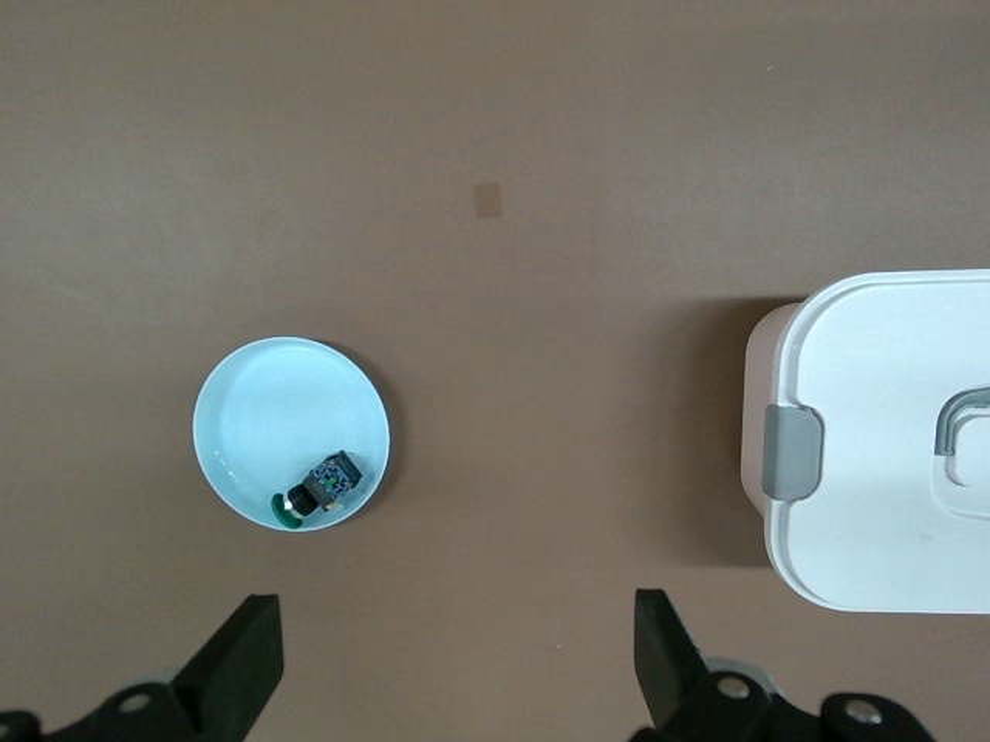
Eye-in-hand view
### I'm curious, is the light blue plate at x=256, y=425 wider than 10 cm? Answer yes or no.
yes

### To be centred horizontally in the shot, must the green-capped switch at x=322, y=487 move to the right or to the left?
right

